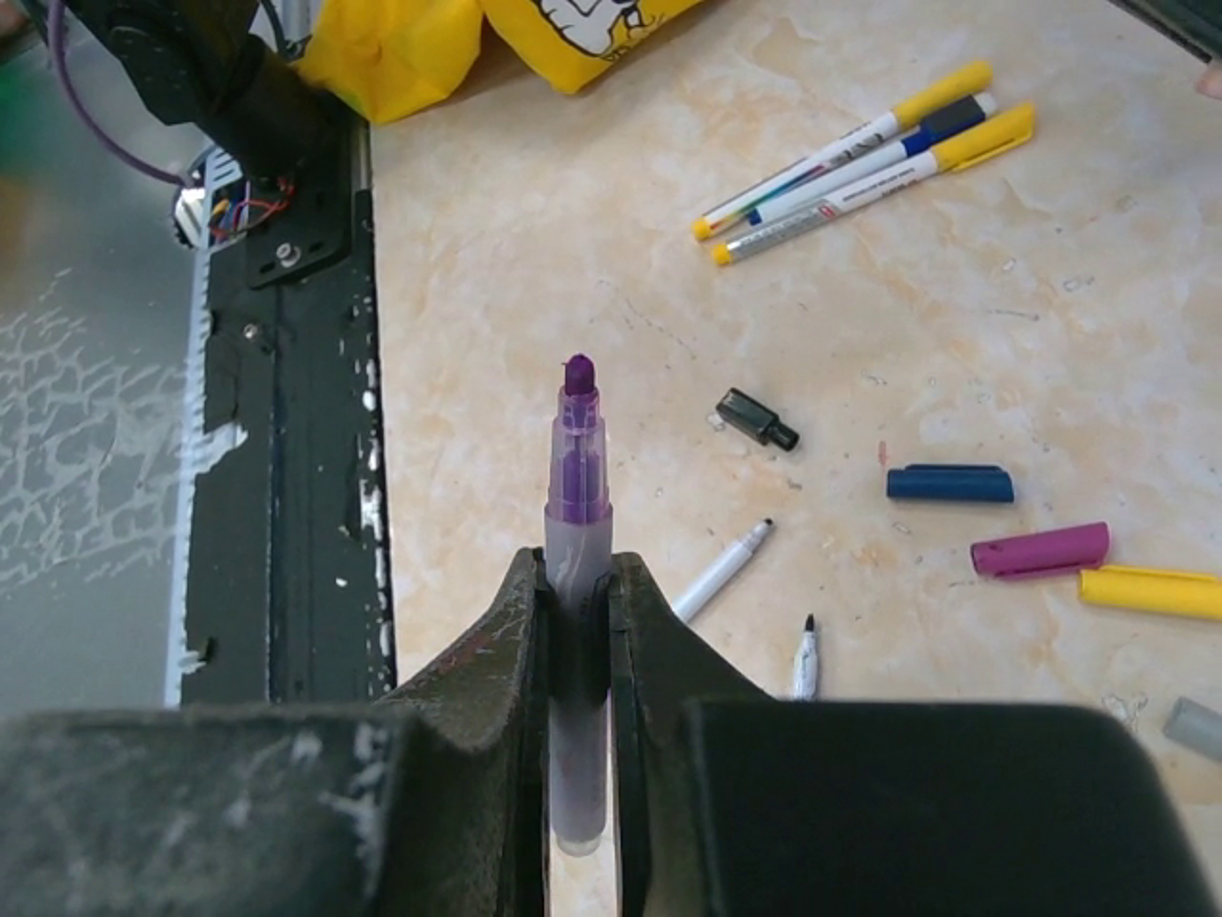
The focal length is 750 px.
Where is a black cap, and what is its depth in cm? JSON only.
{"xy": [755, 417], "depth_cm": 29.8}
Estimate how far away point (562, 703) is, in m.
0.128
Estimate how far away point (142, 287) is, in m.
0.485
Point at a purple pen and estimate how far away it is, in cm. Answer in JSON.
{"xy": [581, 490], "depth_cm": 11.6}
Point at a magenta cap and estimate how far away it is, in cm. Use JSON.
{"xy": [1037, 554], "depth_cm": 24.8}
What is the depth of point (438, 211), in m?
0.420
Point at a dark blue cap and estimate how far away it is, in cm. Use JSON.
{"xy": [948, 482], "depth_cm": 26.5}
